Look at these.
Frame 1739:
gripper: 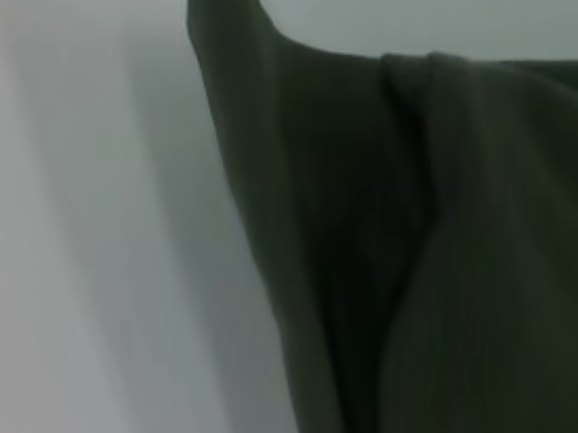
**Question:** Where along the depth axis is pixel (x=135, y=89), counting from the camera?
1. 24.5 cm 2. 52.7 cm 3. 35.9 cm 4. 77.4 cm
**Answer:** 1.

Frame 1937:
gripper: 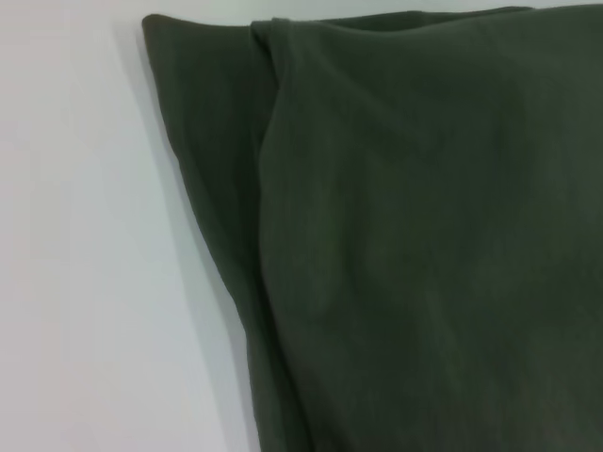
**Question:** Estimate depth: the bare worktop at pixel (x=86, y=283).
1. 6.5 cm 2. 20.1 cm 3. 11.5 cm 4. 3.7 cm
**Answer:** 2.

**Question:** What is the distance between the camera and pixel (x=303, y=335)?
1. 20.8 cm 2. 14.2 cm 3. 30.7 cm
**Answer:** 1.

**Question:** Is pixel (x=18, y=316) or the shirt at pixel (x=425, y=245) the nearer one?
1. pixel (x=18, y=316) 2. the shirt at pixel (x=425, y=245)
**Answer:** 1.

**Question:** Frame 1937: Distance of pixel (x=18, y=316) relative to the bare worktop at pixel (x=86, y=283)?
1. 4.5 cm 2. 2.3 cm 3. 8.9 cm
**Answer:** 2.

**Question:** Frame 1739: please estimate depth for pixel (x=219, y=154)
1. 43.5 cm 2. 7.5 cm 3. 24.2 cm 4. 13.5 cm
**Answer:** 3.

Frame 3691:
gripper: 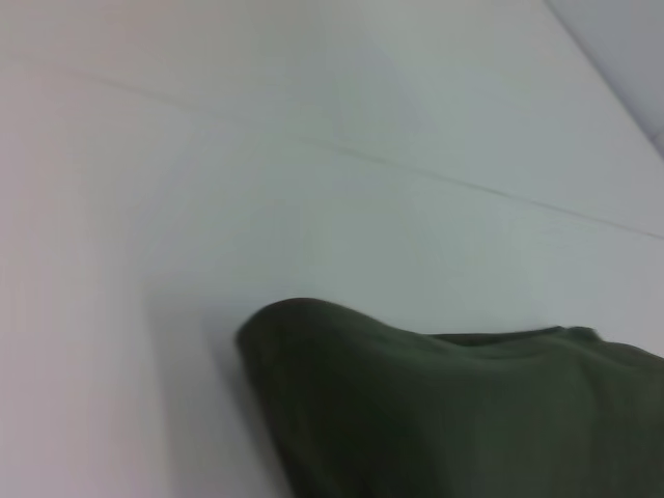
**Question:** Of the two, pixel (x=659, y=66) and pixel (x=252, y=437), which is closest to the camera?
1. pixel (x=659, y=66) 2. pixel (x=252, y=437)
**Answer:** 2.

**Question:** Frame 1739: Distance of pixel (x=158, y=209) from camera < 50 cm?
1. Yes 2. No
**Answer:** 1.

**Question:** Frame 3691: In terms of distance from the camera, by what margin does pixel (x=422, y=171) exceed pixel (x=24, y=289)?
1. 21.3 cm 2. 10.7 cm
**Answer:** 1.

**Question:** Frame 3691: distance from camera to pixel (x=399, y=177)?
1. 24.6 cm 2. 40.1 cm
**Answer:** 2.

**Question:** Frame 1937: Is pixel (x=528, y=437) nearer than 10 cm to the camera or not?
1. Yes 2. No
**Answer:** 2.

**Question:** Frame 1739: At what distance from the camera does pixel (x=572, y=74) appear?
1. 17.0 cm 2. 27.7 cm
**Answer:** 2.

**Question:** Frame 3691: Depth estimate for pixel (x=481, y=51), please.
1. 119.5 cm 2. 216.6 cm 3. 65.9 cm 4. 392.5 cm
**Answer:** 3.

